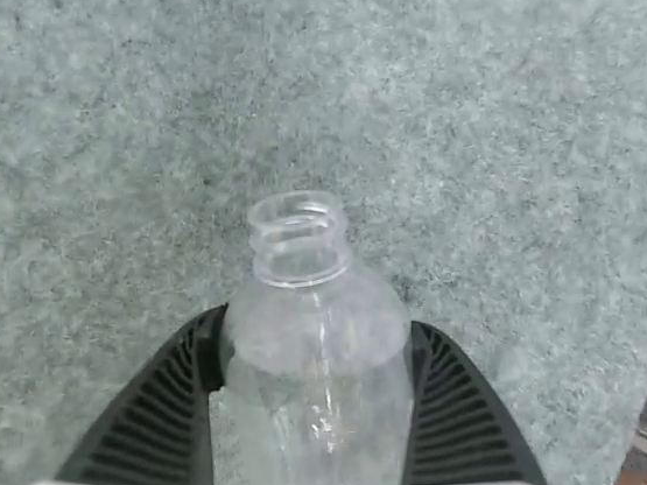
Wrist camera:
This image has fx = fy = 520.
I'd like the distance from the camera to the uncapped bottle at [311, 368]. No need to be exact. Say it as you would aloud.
twelve centimetres
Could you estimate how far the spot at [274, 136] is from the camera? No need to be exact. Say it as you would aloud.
twenty centimetres
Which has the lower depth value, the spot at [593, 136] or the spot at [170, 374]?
the spot at [170, 374]
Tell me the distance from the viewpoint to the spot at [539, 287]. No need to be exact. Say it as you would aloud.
twenty centimetres
